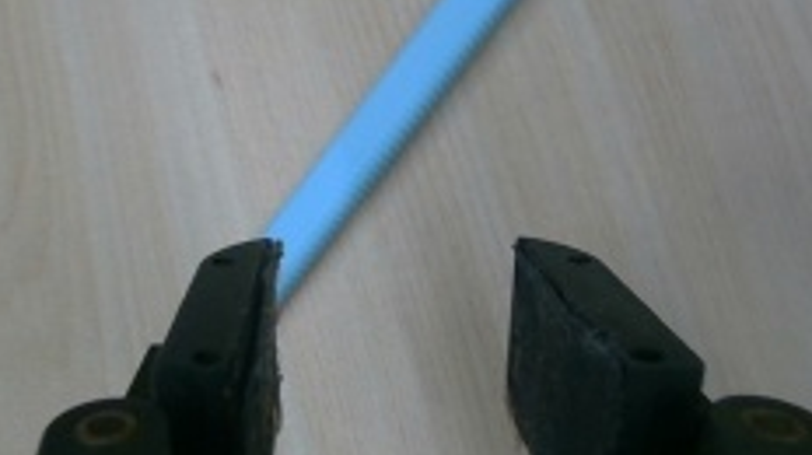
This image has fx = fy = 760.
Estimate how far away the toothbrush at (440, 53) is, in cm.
14.9
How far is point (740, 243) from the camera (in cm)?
14.2
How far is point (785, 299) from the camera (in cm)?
13.9
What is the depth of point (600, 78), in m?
0.151
